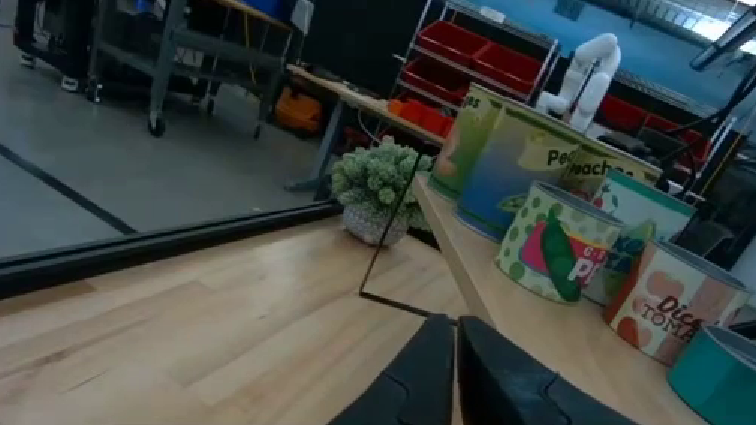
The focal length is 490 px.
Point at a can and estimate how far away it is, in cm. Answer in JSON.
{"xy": [562, 234], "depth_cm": 28.6}
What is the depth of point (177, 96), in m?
4.821
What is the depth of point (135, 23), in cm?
354.3
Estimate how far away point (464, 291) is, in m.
0.276
